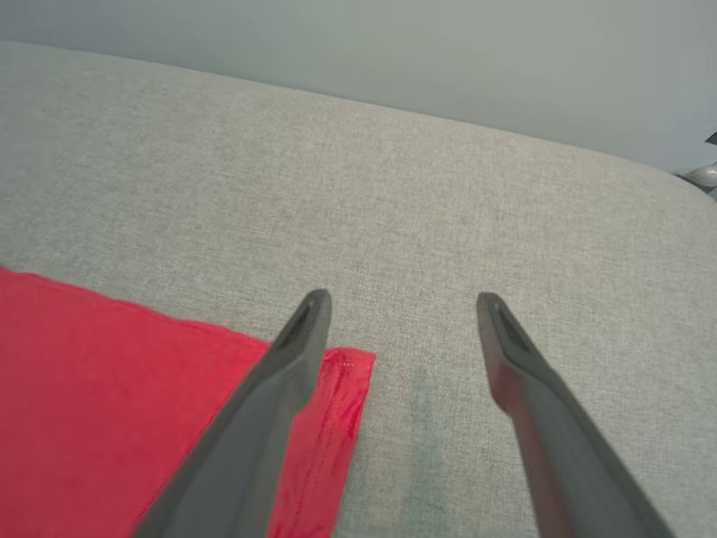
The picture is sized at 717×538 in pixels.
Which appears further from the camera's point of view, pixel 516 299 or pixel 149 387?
pixel 516 299

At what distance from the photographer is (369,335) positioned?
20.3 centimetres

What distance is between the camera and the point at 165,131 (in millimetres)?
264

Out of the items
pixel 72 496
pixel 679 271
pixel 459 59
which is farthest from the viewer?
pixel 459 59

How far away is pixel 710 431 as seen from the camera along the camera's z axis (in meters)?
0.191

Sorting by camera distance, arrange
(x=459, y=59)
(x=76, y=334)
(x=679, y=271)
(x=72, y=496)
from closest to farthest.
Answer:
(x=72, y=496) → (x=76, y=334) → (x=679, y=271) → (x=459, y=59)

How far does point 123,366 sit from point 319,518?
12.0 cm

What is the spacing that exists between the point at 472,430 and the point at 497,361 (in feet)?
0.396

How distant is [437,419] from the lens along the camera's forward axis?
186 millimetres

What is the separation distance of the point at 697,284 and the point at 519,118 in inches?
11.38

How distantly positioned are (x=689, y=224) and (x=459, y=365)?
0.740 ft

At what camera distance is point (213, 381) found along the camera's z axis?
0.188 metres

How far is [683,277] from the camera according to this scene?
235mm

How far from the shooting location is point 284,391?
79mm

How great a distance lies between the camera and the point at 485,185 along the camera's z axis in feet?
0.842

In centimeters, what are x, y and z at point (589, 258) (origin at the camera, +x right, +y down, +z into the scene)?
(15.5, -0.7, 23.4)

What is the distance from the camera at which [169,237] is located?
0.735 feet

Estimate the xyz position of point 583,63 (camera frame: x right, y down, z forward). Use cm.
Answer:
(23.2, -21.3, 35.5)

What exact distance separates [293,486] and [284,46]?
460mm

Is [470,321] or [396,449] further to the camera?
[470,321]

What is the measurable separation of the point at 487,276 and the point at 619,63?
0.305 meters

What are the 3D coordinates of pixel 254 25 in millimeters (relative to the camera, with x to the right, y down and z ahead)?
(-120, -283, 430)

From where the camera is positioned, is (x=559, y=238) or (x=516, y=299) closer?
(x=516, y=299)
